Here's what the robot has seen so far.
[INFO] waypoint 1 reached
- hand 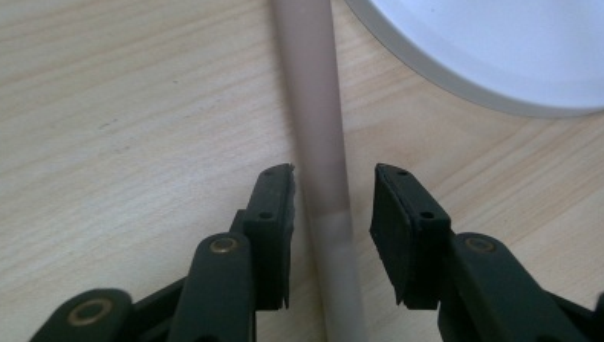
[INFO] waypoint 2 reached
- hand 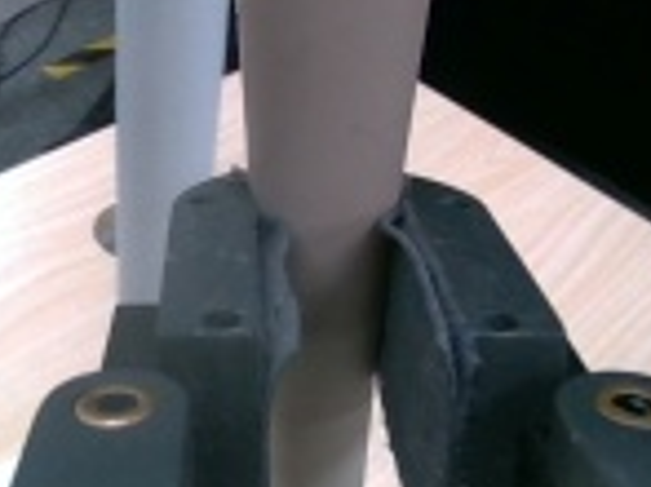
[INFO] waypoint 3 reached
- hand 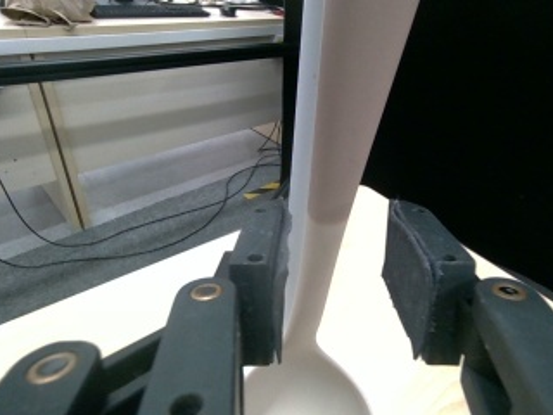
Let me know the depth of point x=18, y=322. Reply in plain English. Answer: The distance from the camera to point x=18, y=322 is 16 inches.
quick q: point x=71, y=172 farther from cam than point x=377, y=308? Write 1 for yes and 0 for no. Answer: 1
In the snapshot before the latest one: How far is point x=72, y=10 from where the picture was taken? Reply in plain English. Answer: The range from the camera to point x=72, y=10 is 78 inches.
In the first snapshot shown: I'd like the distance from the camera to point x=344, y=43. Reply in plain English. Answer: Point x=344, y=43 appears at a camera distance of 5 inches.
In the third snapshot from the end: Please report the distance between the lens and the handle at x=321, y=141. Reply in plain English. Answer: Relative to the camera, the handle at x=321, y=141 sits at a depth of 4 inches.
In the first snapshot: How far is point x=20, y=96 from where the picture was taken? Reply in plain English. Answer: Point x=20, y=96 has a depth from the camera of 5 inches.
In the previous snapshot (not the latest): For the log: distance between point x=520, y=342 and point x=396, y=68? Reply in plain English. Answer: Point x=520, y=342 and point x=396, y=68 sit about 1 inch from each other.
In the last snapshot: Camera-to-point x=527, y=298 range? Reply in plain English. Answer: From the lens, point x=527, y=298 is about 3 inches away.
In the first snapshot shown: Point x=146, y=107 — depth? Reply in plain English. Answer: Seen from the camera, point x=146, y=107 lies at a depth of 5 inches.
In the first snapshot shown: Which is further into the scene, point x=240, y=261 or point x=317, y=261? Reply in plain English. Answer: Between point x=240, y=261 and point x=317, y=261, the greater distance from the camera belongs to point x=317, y=261.
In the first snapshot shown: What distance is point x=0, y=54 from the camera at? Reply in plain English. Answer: Looking through the camera, point x=0, y=54 is about 5 inches away.
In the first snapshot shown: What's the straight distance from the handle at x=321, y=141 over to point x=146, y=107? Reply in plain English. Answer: The distance of the handle at x=321, y=141 from point x=146, y=107 is about 3 inches.
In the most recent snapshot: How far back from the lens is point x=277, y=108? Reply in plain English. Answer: As far as I can tell, point x=277, y=108 is 79 inches from the camera.
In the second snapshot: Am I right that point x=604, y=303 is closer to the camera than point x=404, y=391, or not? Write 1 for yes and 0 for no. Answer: 0
